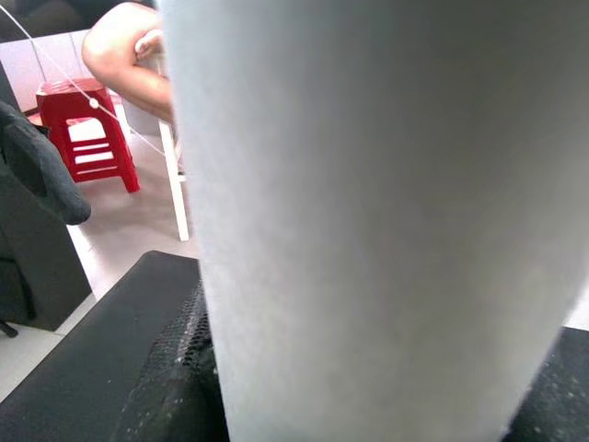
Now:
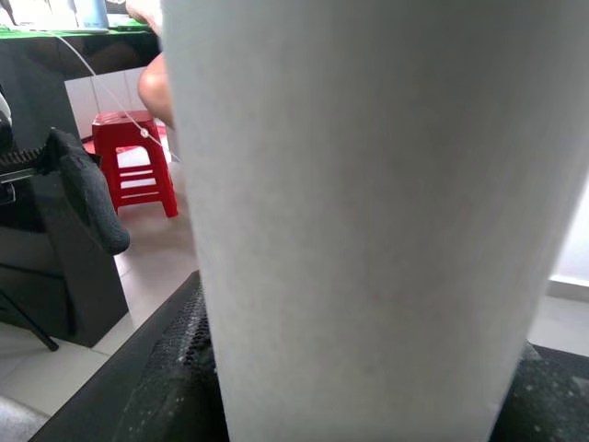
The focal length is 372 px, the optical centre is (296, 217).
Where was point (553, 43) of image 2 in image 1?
out of view
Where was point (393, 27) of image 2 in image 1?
out of view
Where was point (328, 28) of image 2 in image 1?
out of view
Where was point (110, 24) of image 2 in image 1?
out of view
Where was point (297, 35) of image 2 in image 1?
out of view
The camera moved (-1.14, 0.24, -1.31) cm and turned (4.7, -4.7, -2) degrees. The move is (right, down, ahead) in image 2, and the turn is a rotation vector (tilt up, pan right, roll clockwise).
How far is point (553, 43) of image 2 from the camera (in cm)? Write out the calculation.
Match in image 1: out of view, so can't triangulate
Depth by eye ≈ 4.1 cm
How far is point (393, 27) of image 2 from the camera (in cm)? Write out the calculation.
Match in image 1: out of view, so can't triangulate
Depth by eye ≈ 3.9 cm
